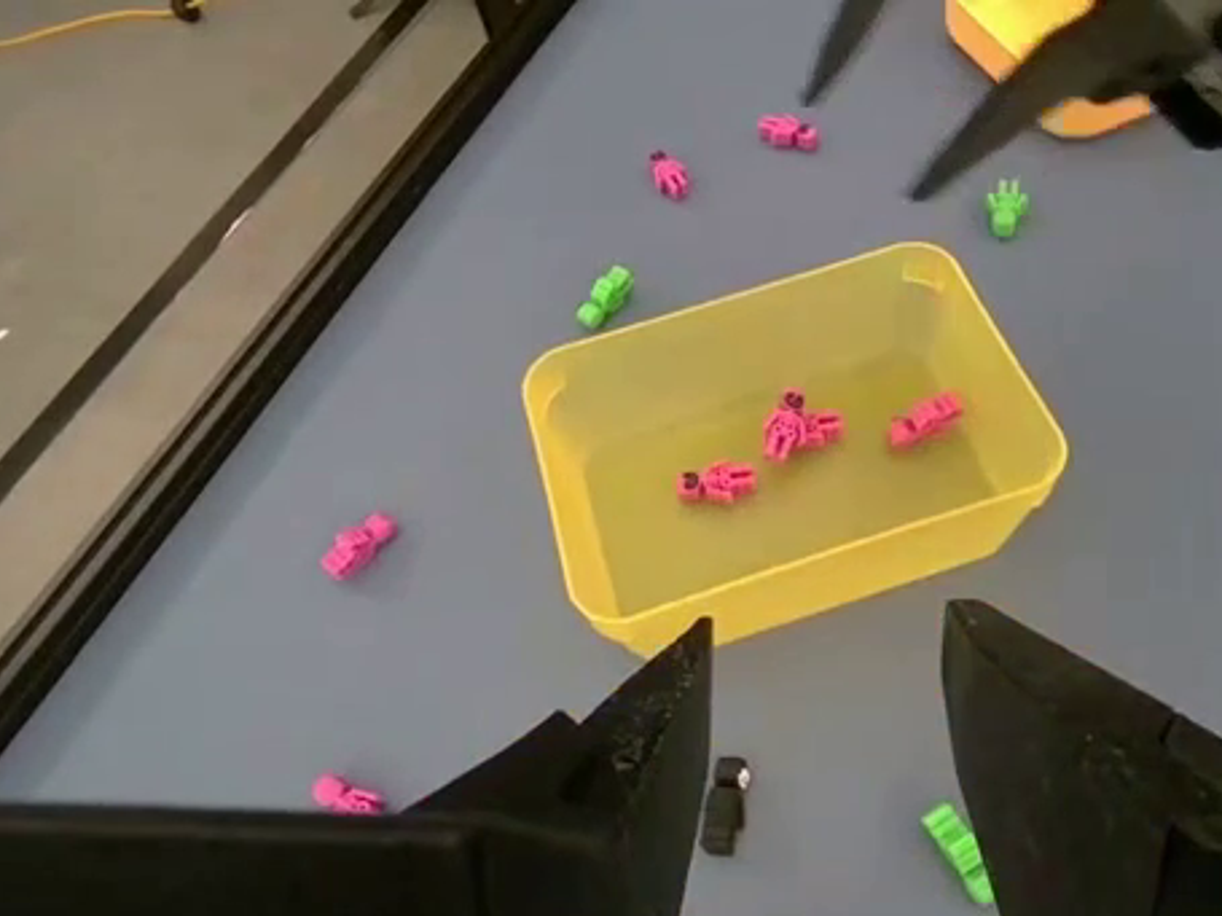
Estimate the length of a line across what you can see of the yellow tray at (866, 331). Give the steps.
Actual size ≈ 13.4 cm
Edges: (748, 292), (843, 603)
Apparent size = √((843 − 748)² + (603 − 292)²) = 325 px
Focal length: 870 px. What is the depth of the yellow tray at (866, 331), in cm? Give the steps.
Distance = focal length × actual size ÷ apparent size = 870 × 13.4 ÷ 325 = 35.9 cm
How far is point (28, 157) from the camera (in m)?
2.019
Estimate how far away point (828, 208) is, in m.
0.472
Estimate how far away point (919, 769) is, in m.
0.324
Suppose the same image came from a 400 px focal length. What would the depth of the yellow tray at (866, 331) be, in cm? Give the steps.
Distance = focal length × actual size ÷ apparent size = 400 × 13.4 ÷ 325 = 16.5 cm
